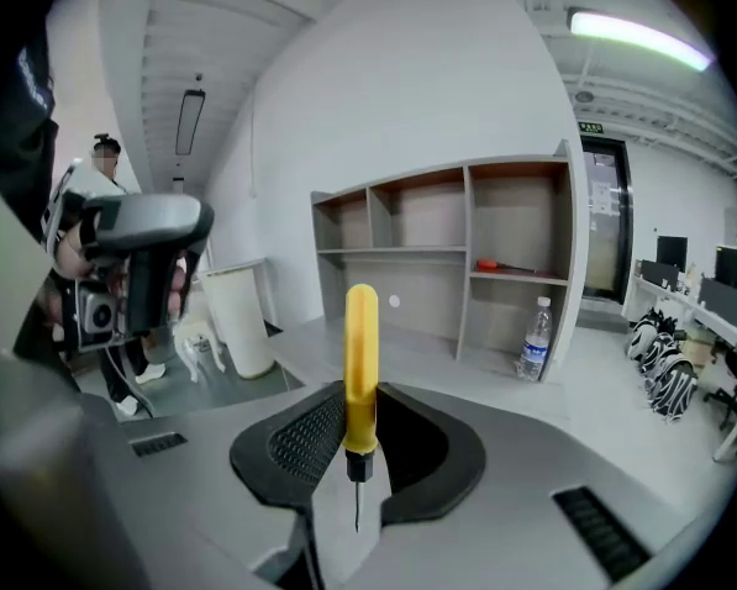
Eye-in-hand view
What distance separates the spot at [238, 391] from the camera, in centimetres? 97.1 cm.
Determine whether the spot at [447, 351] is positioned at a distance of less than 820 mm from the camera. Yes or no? Yes.
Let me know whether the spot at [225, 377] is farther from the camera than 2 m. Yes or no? No.
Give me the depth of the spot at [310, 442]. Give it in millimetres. 70 mm.
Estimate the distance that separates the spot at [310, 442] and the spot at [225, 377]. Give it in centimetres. 153.1 cm.
